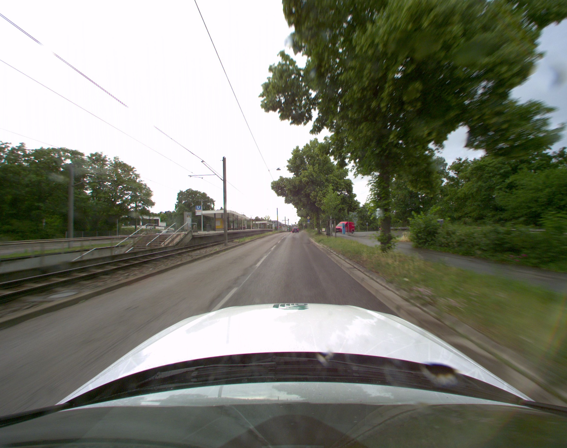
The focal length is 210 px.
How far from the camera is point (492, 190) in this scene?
79.0ft

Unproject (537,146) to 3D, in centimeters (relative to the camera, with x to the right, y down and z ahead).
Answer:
(642, -194, 544)

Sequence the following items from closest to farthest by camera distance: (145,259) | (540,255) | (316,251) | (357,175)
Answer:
(540,255), (357,175), (145,259), (316,251)

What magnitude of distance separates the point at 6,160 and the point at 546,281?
46.0 m

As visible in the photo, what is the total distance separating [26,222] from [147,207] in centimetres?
1549

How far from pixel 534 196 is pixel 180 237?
2945cm

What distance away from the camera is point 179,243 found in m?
16.9

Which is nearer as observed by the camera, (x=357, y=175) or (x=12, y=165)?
(x=357, y=175)

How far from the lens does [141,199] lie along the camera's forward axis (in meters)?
38.0

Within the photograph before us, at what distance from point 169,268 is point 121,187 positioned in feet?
143

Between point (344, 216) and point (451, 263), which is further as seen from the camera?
point (344, 216)

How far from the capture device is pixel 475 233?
30.2 ft

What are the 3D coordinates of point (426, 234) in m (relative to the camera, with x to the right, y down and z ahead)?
(7.99, 0.66, 12.19)

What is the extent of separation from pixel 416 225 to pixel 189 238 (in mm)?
17291

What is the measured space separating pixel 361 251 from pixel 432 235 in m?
5.55

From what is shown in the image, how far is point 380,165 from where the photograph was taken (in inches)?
320

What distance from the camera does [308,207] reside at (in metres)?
29.0

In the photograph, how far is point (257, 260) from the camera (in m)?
9.59

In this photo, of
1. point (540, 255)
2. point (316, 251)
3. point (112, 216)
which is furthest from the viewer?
point (112, 216)

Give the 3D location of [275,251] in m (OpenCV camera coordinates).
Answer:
(-0.75, 1.72, 12.98)

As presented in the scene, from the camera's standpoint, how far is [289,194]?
27.6m

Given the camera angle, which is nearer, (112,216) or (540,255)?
(540,255)

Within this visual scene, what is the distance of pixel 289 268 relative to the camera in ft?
25.6
